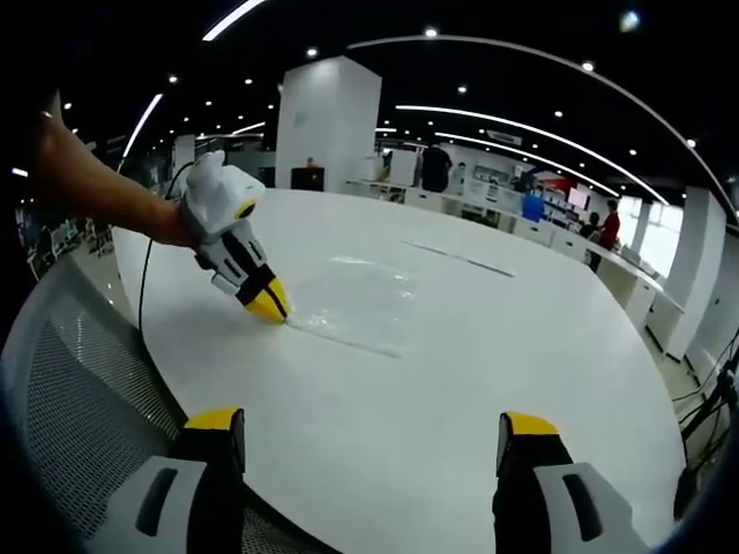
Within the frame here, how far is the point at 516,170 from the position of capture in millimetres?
4111

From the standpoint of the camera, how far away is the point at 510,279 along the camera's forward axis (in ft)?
1.624

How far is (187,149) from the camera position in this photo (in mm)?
3545

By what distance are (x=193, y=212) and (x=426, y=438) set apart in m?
0.297

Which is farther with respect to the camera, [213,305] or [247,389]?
[213,305]

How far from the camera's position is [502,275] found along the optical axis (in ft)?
1.687

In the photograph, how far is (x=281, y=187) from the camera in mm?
2492

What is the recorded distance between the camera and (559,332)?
32.3 centimetres

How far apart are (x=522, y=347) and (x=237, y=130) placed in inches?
239.41

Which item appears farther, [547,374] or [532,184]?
[532,184]

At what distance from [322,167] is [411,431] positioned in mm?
2637

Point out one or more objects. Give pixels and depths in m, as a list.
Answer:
- white pillar (326,121): 2.085 m

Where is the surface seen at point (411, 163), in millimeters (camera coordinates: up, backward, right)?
(1339, -2174, 427)

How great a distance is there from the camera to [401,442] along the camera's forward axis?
170 mm

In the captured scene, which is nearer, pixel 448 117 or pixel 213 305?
pixel 213 305

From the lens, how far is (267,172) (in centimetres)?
289.8

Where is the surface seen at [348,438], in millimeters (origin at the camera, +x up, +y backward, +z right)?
(-114, -171, -17)

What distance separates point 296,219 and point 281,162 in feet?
7.215
